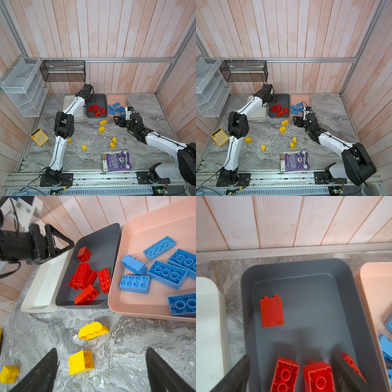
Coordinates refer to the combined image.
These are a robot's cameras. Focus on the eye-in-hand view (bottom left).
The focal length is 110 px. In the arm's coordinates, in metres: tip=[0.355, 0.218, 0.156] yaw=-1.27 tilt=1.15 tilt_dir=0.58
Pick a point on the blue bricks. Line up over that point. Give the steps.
Blue bricks: at (165, 273)
Spot straight below the gripper: (141, 362)
Offset right in the image: about 0.083 m
Offset up in the image: about 0.142 m
Image right, in the arm's axes = (cos(yaw), sin(yaw)) = (cos(-1.27), sin(-1.27)) = (0.296, -0.955)
Image up, in the arm's axes = (-sin(yaw), cos(yaw)) = (0.955, 0.296)
Move = offset right * image right + offset up * image up = 0.083 * (0.296, -0.955) + 0.142 * (0.955, 0.296) = (0.160, -0.037) m
New position = tip + move = (0.355, 0.218) + (0.160, -0.037) = (0.515, 0.181) m
Length of the move = sqrt(0.160^2 + (-0.037)^2) = 0.164 m
Already lined up (within 0.02 m)? 0.164 >= 0.02, so no
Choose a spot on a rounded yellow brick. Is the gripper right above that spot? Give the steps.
Rounded yellow brick: at (93, 331)
Spot straight below the gripper: (141, 362)
Offset right in the image: about -0.080 m
Offset up in the image: about 0.055 m
Image right, in the arm's axes = (cos(yaw), sin(yaw)) = (cos(-1.27), sin(-1.27)) = (0.296, -0.955)
Image up, in the arm's axes = (-sin(yaw), cos(yaw)) = (0.955, 0.296)
Move = offset right * image right + offset up * image up = -0.080 * (0.296, -0.955) + 0.055 * (0.955, 0.296) = (0.029, 0.093) m
New position = tip + move = (0.355, 0.218) + (0.029, 0.093) = (0.384, 0.311) m
Length of the move = sqrt(0.029^2 + 0.093^2) = 0.097 m
Lined up (within 0.02 m)? 0.097 >= 0.02, so no
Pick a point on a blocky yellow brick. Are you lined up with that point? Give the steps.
Blocky yellow brick: at (81, 362)
Spot straight below the gripper: (141, 362)
Offset right in the image: about -0.108 m
Offset up in the image: about 0.002 m
Image right, in the arm's axes = (cos(yaw), sin(yaw)) = (cos(-1.27), sin(-1.27)) = (0.296, -0.955)
Image up, in the arm's axes = (-sin(yaw), cos(yaw)) = (0.955, 0.296)
Move = offset right * image right + offset up * image up = -0.108 * (0.296, -0.955) + 0.002 * (0.955, 0.296) = (-0.030, 0.104) m
New position = tip + move = (0.355, 0.218) + (-0.030, 0.104) = (0.325, 0.322) m
Length of the move = sqrt((-0.030)^2 + 0.104^2) = 0.108 m
Lined up (within 0.02 m)? 0.108 >= 0.02, so no
